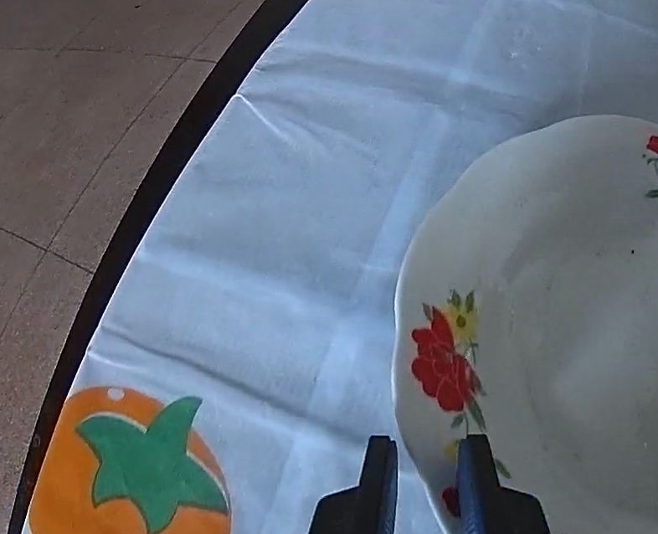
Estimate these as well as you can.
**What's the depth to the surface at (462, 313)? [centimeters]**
14.5cm

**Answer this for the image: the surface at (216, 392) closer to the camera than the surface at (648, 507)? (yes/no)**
no

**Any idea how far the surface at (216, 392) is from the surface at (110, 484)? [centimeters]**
5.3cm

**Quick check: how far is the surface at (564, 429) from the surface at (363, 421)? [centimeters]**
6.4cm

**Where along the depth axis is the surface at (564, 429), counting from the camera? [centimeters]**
14.0cm

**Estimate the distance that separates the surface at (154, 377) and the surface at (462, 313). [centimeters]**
11.0cm

